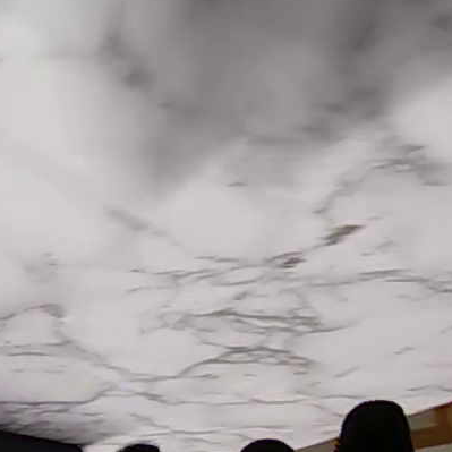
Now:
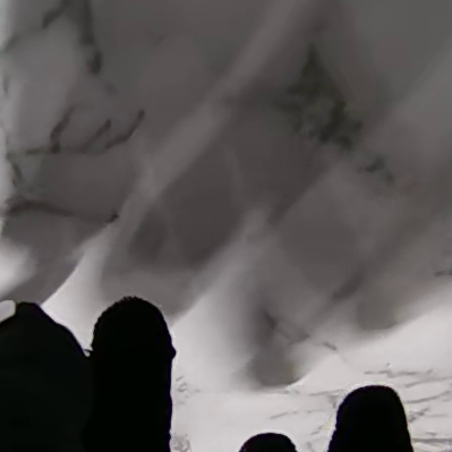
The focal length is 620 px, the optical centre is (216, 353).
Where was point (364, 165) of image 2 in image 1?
[161, 104]
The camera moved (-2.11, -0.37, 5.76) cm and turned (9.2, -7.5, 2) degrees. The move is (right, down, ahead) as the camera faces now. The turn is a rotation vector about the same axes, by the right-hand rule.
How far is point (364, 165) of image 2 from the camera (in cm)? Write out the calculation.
In image 1: (161, 104)
Lens distortion: small
With the camera's turn undone = (161, 104) rotated by (-9.2, 7.5, -2) degrees = (237, 215)
Shift in x = 237 - 364 = -127 px
Pixels from centre = 237 - 216 = 21 px
Depth = (focal length * move right - pixels from centre * move ahead) / shift = (620 * (-2.11) - 21 * 5.76) / (-127) = (-1308.2 - 120.96) / (-127) = -1429.16 / (-127) = 11.3 cm
